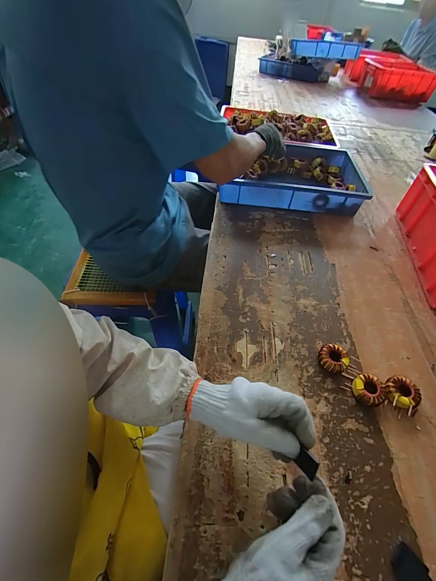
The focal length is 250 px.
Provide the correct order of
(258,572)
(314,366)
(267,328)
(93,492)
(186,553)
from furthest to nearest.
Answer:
(267,328) → (314,366) → (93,492) → (186,553) → (258,572)

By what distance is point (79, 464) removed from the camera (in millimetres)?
331

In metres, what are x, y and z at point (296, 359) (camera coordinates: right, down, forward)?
(0.141, 0.125, 0.444)

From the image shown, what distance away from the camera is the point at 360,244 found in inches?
26.30

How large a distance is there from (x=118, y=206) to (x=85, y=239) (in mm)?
139

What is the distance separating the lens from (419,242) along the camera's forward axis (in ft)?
2.064

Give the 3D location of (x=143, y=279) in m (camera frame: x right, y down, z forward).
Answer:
(-0.193, -0.027, 0.667)

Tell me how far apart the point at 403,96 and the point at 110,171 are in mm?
2081

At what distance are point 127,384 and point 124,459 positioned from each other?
11.0 centimetres

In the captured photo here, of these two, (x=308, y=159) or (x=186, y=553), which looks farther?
(x=308, y=159)

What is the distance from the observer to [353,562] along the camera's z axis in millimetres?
286

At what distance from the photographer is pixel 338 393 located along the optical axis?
411 mm

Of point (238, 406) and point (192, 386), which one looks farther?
point (192, 386)

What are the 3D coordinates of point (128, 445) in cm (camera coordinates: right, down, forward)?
(-12.8, 22.2, 36.4)

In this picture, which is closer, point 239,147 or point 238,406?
point 238,406

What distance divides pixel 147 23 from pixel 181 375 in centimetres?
53.5

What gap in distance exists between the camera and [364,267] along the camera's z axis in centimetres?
60.8

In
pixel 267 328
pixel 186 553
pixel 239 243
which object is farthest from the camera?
pixel 239 243

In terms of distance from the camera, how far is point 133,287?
716 millimetres

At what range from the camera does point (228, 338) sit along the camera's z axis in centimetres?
46.7

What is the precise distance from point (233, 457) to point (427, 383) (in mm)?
365

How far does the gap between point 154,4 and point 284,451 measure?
62.9 cm

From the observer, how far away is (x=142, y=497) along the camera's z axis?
0.334 meters
